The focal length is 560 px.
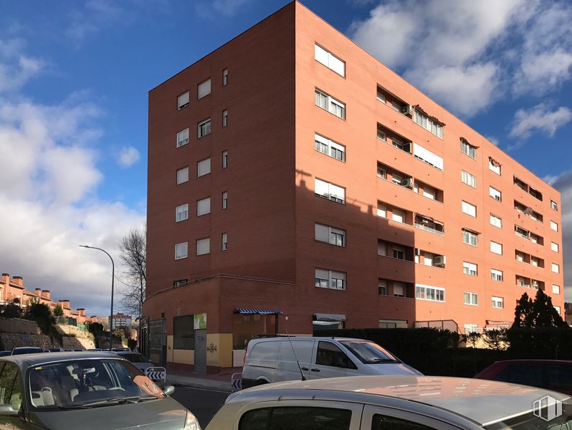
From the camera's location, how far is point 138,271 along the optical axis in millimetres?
61750

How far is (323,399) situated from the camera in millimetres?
3010

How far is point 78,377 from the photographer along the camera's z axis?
650 centimetres

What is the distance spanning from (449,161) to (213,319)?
94.4 ft

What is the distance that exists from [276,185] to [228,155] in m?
5.43

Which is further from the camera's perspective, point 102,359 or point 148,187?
point 148,187

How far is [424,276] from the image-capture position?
43.6 meters

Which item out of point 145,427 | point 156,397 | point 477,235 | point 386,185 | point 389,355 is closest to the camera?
point 145,427

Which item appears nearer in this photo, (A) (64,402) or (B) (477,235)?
(A) (64,402)

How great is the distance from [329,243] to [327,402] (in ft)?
105

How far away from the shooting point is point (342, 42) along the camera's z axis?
3856 cm

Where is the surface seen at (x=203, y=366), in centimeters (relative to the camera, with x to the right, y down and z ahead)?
(-442, 803, 2975)

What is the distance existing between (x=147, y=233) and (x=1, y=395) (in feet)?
128

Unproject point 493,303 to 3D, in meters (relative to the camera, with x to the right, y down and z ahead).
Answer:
(20.29, 8.67, 54.56)

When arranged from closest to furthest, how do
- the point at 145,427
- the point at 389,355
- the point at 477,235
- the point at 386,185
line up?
the point at 145,427
the point at 389,355
the point at 386,185
the point at 477,235

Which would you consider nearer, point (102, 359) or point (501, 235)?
point (102, 359)

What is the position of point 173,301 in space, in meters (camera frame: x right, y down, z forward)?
(-6.82, 5.21, 33.88)

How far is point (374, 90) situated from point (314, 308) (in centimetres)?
1739

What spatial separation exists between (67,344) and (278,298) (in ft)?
124

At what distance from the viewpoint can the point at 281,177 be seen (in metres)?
33.8

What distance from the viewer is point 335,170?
3612cm

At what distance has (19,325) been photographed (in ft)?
170

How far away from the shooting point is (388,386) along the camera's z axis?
125 inches
